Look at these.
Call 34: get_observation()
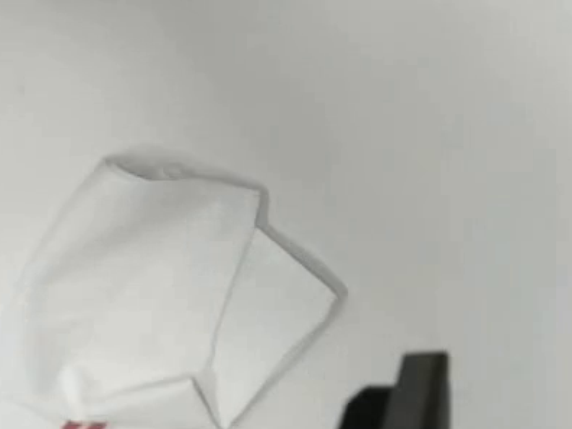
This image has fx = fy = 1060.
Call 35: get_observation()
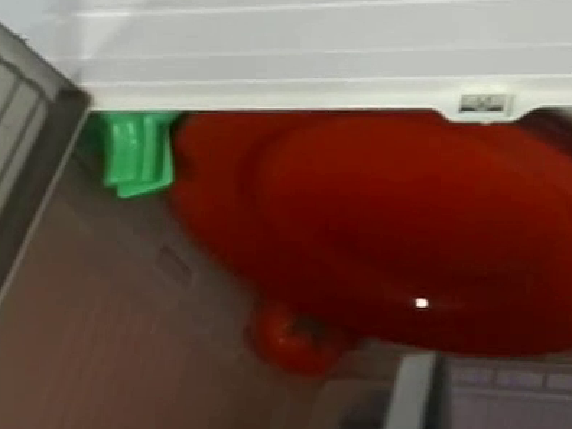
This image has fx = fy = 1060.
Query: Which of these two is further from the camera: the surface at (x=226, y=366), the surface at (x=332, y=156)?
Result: surface at (x=226, y=366)
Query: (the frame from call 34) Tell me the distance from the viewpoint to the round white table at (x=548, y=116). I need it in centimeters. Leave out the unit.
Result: 78.3
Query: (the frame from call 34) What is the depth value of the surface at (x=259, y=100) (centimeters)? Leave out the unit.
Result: 78.8
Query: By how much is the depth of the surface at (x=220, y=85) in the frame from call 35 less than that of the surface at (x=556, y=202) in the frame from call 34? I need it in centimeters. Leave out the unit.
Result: 33.3
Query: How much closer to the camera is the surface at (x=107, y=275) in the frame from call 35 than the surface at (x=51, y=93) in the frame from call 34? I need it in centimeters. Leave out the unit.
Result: 21.1
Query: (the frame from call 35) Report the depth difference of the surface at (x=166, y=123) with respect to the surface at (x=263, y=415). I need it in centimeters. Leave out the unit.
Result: -15.1
